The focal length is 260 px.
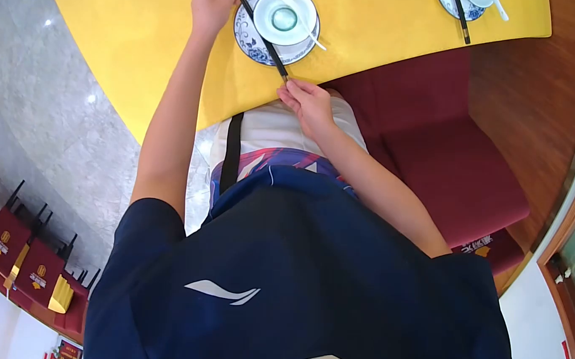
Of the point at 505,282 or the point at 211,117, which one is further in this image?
the point at 505,282

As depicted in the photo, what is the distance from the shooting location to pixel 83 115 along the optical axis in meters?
1.26

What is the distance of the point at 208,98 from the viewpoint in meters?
0.54

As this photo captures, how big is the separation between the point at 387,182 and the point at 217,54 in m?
0.41

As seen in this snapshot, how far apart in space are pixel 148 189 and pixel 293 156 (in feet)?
0.89

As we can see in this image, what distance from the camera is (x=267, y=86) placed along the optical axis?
0.53 meters

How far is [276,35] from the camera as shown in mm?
421

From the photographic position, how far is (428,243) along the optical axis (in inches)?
12.66

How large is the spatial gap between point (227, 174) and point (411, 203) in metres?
0.33

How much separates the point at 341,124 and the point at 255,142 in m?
0.25

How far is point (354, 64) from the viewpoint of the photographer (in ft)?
1.64

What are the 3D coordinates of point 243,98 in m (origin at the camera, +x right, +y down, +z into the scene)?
(-0.096, -0.179, 0.546)

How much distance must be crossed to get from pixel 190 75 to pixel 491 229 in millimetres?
849

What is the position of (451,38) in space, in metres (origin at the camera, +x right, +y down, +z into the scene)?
(0.379, -0.323, 0.439)

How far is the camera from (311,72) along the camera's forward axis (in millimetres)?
512

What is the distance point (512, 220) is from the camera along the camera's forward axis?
0.59 meters

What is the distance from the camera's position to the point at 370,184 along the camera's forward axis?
40.5 cm

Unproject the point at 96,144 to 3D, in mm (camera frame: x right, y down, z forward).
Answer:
(-1306, -240, 1401)

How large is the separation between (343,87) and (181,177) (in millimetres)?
648
